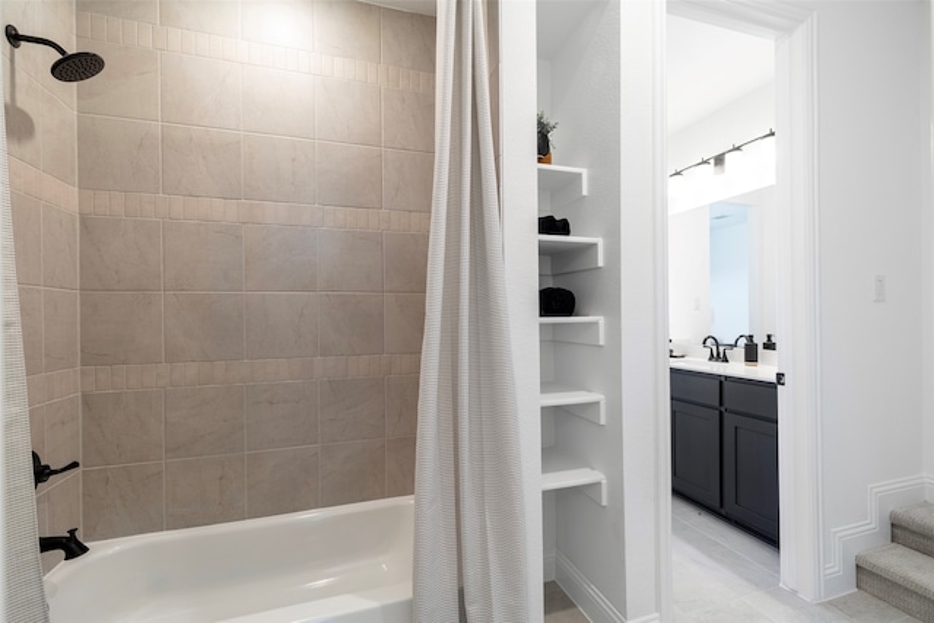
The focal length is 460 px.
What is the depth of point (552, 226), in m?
1.759
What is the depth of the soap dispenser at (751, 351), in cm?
289.8
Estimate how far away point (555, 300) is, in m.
1.701
